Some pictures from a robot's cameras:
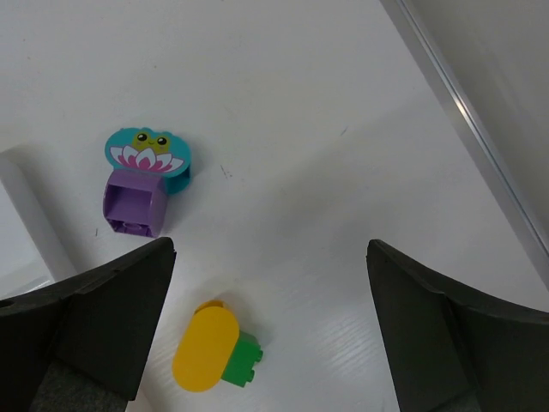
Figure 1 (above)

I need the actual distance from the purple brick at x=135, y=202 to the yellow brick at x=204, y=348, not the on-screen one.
That's roughly 11.7 centimeters.
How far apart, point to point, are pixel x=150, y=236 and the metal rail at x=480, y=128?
roughly 36.0 centimeters
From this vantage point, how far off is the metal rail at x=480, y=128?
Approximately 37.2 centimeters.
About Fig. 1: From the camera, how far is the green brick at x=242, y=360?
The green brick at x=242, y=360 sits about 25.3 centimeters away.
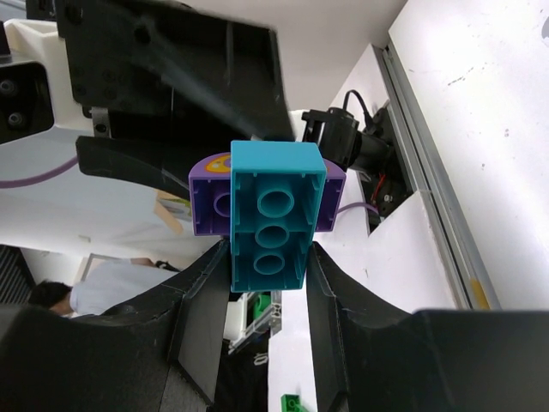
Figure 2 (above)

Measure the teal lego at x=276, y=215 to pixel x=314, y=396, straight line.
The distance is about 59.2 centimeters.
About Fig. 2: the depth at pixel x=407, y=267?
Close to 44.9 centimeters.
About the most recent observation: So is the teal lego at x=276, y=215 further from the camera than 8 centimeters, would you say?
yes
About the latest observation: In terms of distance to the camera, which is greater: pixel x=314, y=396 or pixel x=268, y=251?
I'd go with pixel x=314, y=396.
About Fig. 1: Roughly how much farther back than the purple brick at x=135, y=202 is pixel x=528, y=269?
Close to 11.1 centimeters.
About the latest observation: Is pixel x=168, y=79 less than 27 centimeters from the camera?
yes
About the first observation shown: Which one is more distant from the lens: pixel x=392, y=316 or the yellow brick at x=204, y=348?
Farther: the yellow brick at x=204, y=348
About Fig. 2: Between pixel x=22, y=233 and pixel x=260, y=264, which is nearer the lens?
That would be pixel x=260, y=264.
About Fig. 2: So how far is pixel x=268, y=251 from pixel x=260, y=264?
Approximately 1.0 centimeters.
